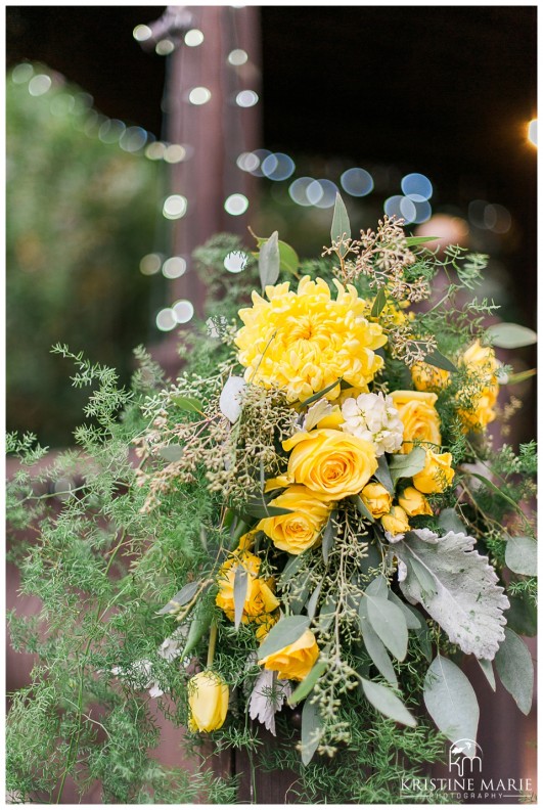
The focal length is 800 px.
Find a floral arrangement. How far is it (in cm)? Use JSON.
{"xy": [325, 515], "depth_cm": 64.4}
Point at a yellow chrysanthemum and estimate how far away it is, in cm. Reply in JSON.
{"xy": [309, 340], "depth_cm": 64.3}
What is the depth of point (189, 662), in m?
0.683
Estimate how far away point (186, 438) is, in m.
0.637
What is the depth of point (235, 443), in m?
0.617
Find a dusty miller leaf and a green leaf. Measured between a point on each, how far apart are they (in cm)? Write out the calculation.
Dusty miller leaf: at (455, 588), depth ≈ 63.9 cm
Green leaf: at (451, 700), depth ≈ 62.4 cm
Offset in the image plane ≈ 8.4 cm
Depth offset = 63.9 - 62.4 = 1.5 cm
Distance = √(offset in the image plane² + depth offset²) = √(8.4² + 1.5²) = 8.5 cm
